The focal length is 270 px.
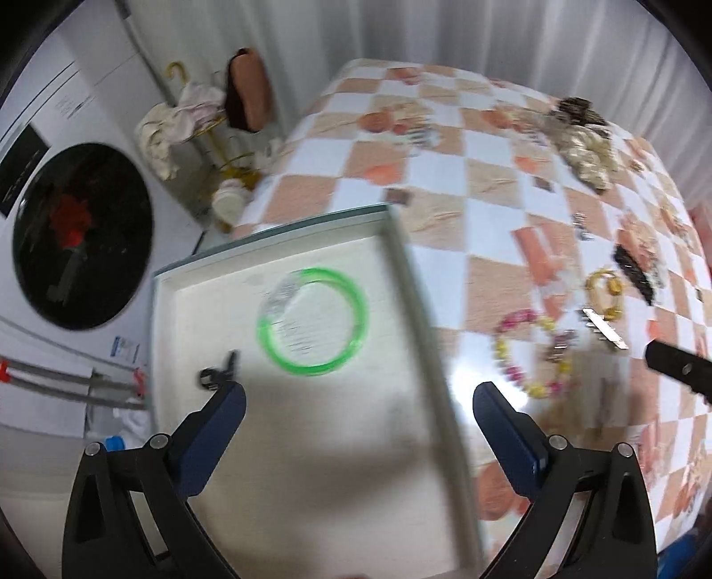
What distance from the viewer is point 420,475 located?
0.516 feet

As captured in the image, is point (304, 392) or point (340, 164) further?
point (340, 164)

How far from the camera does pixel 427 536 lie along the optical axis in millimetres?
139

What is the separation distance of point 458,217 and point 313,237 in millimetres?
131

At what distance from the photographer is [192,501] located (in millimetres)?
152

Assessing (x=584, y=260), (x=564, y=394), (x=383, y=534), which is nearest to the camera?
(x=383, y=534)

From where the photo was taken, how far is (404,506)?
5.88 inches

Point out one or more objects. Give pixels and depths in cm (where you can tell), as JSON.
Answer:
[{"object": "green bangle", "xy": [312, 323]}, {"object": "washing machine", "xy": [80, 232]}, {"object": "small black clip", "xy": [218, 372], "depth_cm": 17.6}, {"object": "white tray", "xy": [268, 236], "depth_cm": 19.7}]

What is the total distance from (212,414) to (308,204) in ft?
0.699

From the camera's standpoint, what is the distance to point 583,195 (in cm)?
23.4

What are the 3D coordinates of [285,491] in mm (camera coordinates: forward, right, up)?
(156, -52, -132)

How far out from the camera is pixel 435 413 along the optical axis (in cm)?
17.1

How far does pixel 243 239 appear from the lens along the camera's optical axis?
0.638 ft

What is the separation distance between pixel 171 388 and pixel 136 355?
752mm

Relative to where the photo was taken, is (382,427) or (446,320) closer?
(382,427)

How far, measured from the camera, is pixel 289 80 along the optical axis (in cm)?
56.7

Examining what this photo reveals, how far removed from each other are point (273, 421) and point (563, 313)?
249mm

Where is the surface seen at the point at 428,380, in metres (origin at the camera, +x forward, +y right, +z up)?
(0.179, 0.047, -0.052)
